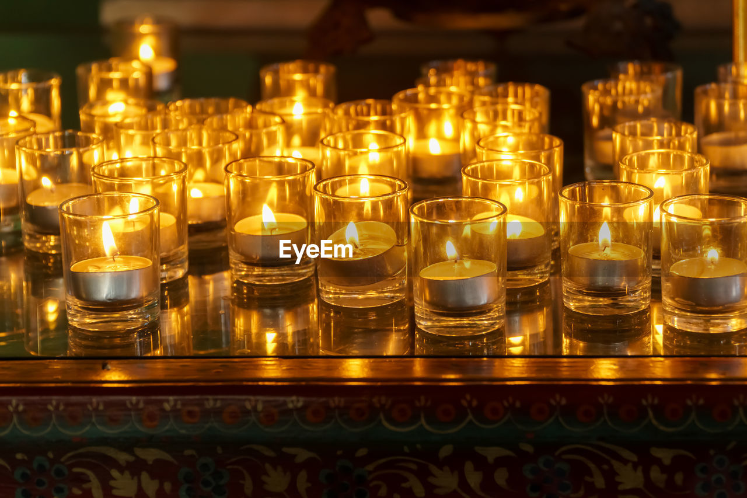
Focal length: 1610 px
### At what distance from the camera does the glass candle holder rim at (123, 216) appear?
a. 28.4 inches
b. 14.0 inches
a. 28.4 inches

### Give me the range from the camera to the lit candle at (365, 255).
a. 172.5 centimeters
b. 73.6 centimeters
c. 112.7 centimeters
b. 73.6 centimeters

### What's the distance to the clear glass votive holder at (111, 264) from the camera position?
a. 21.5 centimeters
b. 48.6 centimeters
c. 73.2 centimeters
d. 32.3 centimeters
c. 73.2 centimeters

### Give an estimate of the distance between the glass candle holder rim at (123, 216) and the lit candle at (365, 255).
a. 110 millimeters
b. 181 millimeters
a. 110 millimeters

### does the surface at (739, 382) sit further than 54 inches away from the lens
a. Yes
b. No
b. No

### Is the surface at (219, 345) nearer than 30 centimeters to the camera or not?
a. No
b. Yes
a. No

